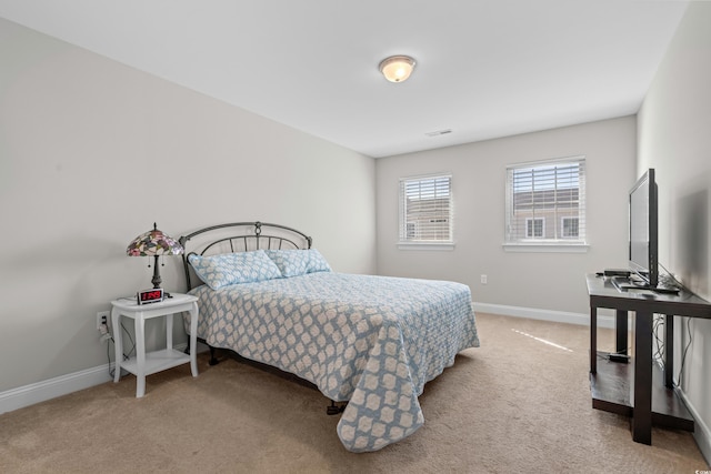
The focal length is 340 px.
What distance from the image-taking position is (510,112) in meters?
3.58

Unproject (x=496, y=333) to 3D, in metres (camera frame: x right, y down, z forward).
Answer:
(1.53, 1.05, 3.69)

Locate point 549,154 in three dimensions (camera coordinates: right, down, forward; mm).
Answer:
(2375, -1007, 4148)

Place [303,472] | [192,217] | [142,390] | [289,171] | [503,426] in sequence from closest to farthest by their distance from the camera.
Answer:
[303,472] < [503,426] < [142,390] < [192,217] < [289,171]

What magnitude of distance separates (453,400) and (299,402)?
1.02 meters

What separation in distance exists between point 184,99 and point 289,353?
2.43 metres

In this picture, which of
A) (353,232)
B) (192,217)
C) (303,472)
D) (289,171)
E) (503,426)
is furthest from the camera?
(353,232)

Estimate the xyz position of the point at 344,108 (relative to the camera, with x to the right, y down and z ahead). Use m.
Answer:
(-0.11, -1.32, 3.46)

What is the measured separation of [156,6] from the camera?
6.37 ft

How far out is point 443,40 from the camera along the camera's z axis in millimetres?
2289

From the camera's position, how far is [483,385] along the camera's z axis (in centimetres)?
245

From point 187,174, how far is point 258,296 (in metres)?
1.41

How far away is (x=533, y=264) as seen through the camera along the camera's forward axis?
426cm

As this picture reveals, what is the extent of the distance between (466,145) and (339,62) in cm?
276

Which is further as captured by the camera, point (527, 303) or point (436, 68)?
point (527, 303)

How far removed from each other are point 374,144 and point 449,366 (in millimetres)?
3179

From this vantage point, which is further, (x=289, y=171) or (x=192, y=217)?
(x=289, y=171)

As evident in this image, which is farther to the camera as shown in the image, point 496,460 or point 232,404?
point 232,404

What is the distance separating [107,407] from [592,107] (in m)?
4.85

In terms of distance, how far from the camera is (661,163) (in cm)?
253

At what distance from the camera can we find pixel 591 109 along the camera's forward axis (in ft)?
11.5

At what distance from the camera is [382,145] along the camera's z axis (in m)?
4.88

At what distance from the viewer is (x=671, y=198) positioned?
229 centimetres
